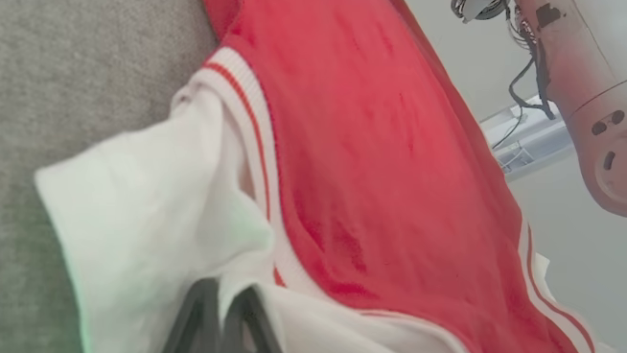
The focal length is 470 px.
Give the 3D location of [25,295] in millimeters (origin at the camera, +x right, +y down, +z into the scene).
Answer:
(-46, 19, 67)

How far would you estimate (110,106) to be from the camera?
3.72 inches

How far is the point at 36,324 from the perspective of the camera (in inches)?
2.65

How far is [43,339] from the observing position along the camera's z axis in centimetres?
6.8

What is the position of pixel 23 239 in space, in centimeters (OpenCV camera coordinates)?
(-4.7, 1.0, 7.0)

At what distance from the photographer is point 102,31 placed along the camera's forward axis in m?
0.10

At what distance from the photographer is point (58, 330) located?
7.0cm

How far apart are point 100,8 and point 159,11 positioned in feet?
0.07

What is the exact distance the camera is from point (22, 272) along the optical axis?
68mm

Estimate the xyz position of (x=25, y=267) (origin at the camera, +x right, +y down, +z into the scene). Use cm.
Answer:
(-4.6, 1.4, 6.9)

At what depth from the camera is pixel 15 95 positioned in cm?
7.7

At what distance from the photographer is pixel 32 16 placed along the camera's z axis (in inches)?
3.34

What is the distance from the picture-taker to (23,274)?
0.07m
